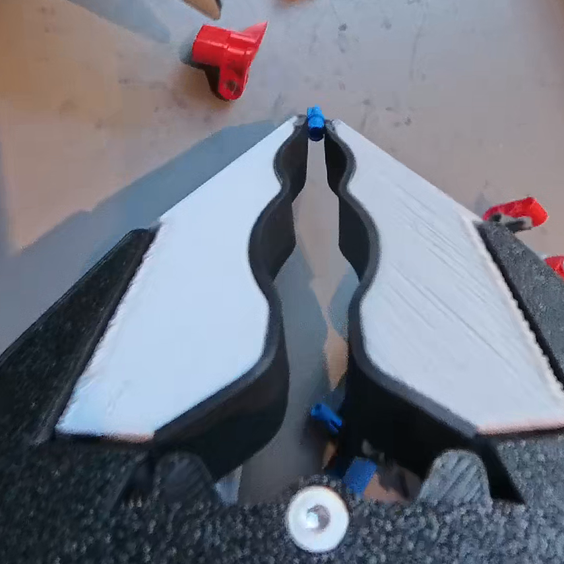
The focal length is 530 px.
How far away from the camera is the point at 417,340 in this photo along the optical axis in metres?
0.08

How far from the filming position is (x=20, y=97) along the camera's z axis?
0.13 metres

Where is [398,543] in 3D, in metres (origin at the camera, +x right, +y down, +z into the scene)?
(0.011, 0.023, 0.055)

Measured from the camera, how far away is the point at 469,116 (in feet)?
0.65

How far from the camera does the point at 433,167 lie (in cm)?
18.8

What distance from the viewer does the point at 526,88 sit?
0.21 m

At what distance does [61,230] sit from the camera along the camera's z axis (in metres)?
0.14

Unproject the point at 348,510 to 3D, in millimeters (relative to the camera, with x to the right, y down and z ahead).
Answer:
(7, 21, 58)

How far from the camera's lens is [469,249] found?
0.295ft

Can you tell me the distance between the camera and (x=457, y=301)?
8.1 centimetres

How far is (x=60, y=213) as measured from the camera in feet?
0.44
